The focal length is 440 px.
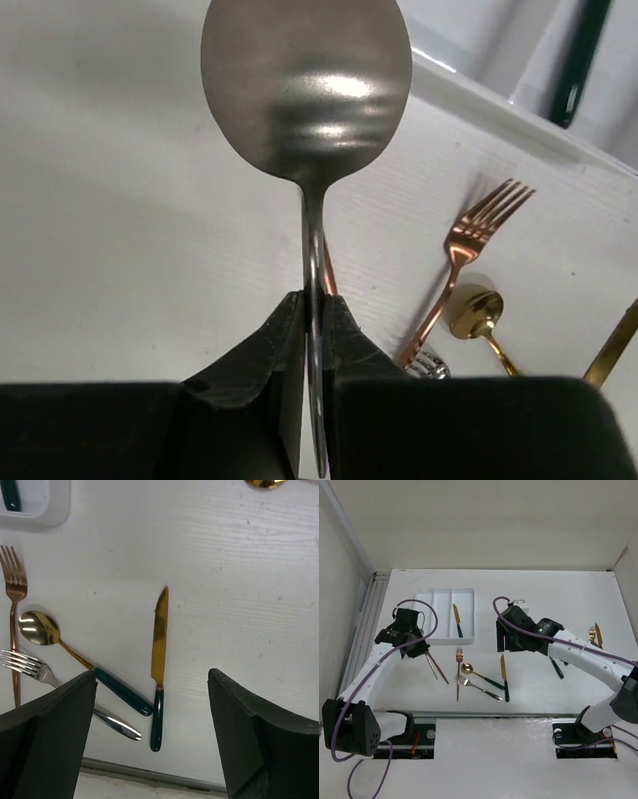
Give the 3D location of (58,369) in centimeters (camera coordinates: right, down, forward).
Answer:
(-14.5, 7.1, 24.4)

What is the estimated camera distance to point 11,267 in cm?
21.9

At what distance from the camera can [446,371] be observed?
0.994 ft

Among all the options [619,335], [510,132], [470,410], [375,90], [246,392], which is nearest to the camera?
[470,410]

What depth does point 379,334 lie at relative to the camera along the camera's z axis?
0.922 feet

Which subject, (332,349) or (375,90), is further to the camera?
(375,90)

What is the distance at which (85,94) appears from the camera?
0.648 ft

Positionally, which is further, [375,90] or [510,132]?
[510,132]

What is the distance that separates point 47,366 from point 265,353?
0.686ft

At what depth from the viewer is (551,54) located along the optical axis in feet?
0.75

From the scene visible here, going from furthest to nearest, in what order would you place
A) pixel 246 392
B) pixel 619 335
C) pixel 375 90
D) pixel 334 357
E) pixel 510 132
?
pixel 619 335
pixel 510 132
pixel 375 90
pixel 334 357
pixel 246 392

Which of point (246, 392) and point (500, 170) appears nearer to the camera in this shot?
point (246, 392)

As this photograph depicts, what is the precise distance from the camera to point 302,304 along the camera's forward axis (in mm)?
133

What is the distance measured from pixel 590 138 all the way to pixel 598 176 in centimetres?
3.2

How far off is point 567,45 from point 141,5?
208 mm

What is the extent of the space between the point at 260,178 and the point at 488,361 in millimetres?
210

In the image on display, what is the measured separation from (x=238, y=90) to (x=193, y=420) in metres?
0.09

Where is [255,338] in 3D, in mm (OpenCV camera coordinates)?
(-15, 23, 101)

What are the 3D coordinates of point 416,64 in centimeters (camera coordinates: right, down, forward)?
(4.7, -8.5, 21.4)

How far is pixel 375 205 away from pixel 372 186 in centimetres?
1.1

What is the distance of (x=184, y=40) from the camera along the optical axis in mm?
198

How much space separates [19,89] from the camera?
192 mm

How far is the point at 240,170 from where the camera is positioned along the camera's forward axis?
0.22 metres
